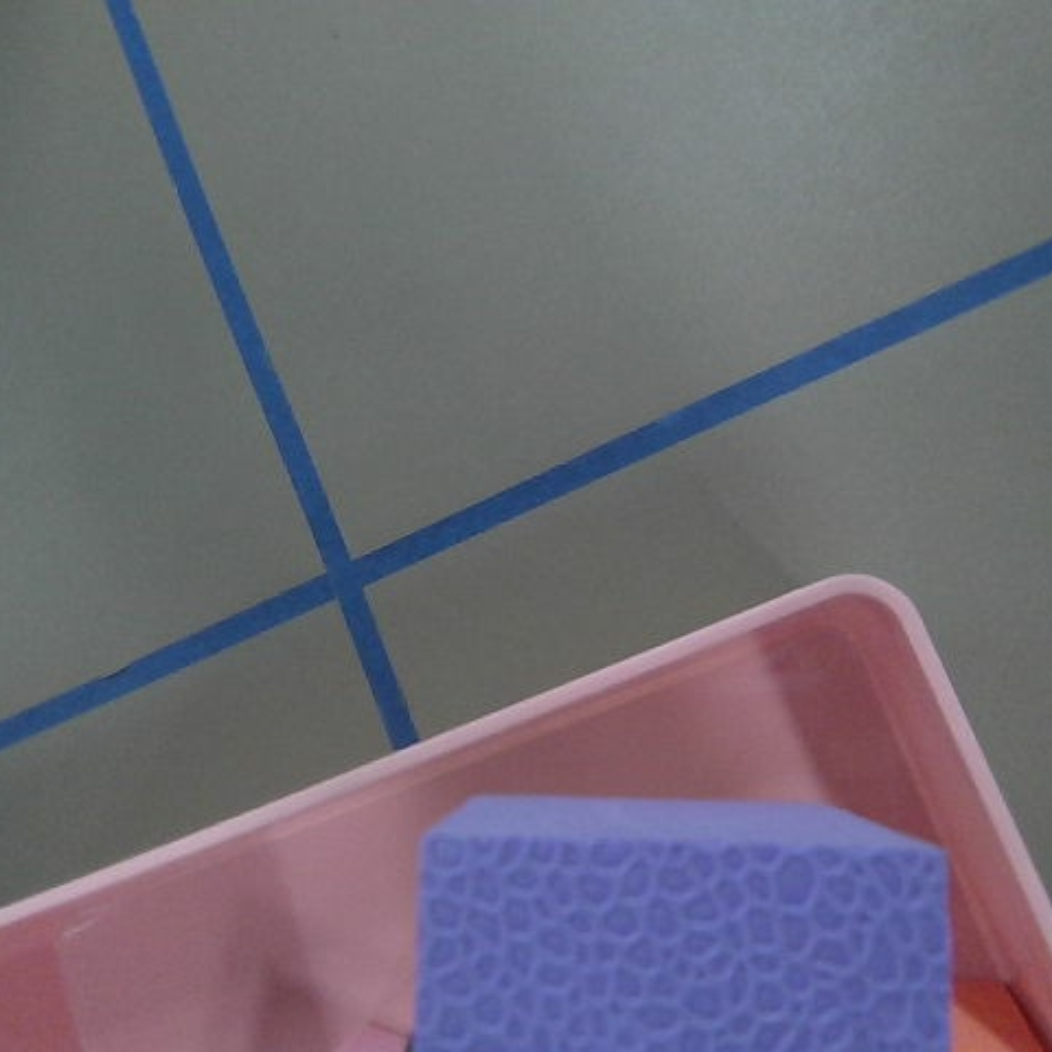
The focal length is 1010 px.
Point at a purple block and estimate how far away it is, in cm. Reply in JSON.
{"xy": [588, 925], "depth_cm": 10.4}
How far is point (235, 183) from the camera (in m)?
0.373
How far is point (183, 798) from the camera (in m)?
0.359
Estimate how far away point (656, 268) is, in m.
0.337
